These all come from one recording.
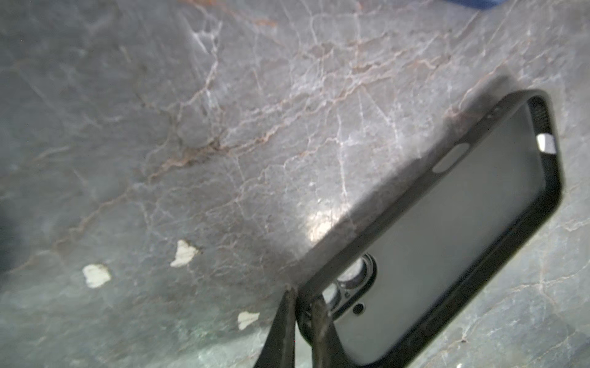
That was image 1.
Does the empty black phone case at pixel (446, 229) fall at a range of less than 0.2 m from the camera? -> Yes
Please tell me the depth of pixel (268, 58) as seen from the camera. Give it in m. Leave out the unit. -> 0.07
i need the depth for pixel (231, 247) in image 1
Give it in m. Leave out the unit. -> 0.09
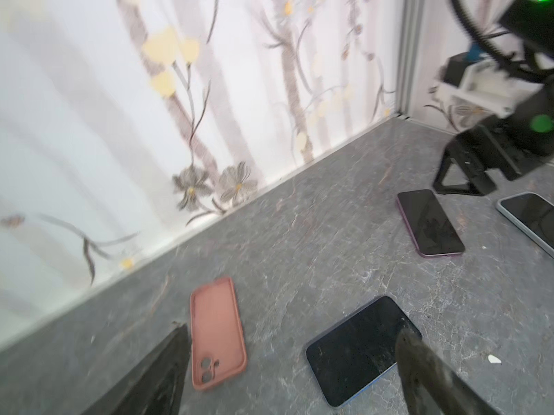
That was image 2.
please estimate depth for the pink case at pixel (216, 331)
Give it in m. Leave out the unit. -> 0.37
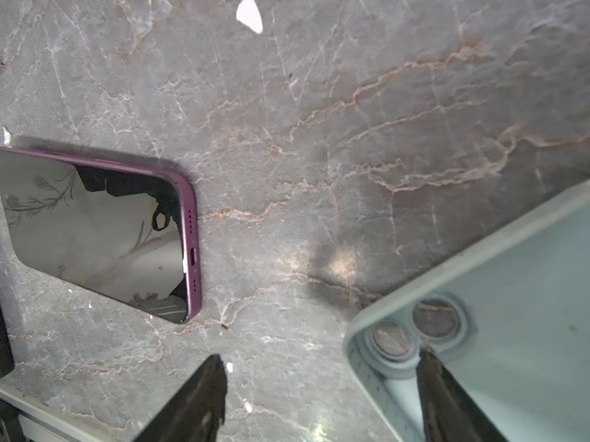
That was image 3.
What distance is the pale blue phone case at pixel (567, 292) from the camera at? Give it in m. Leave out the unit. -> 0.08
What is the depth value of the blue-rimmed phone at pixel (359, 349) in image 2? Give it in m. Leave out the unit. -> 0.30
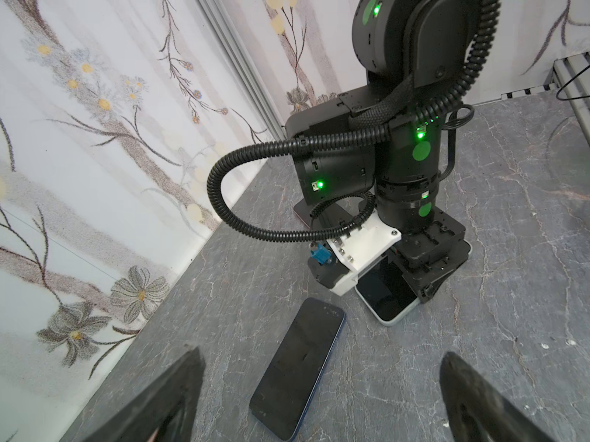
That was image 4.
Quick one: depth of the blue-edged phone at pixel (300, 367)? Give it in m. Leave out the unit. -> 0.30
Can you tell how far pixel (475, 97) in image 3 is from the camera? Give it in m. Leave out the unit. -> 0.08
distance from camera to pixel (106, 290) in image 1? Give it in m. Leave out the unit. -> 0.08
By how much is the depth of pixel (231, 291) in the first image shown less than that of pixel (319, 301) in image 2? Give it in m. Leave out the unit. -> 0.27
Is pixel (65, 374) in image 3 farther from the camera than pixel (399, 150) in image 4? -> Yes
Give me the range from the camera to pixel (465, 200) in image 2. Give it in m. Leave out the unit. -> 0.43
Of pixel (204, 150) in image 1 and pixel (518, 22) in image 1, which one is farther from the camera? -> pixel (518, 22) in image 1
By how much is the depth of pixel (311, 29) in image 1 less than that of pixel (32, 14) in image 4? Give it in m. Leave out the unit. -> 0.39
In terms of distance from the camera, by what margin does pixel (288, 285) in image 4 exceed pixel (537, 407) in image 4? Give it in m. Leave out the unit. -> 0.23
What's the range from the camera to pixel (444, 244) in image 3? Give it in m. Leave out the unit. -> 0.09
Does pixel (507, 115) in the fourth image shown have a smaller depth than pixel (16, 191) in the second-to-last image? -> No
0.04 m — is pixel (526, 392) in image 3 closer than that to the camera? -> No
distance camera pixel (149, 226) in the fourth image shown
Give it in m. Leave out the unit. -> 0.59
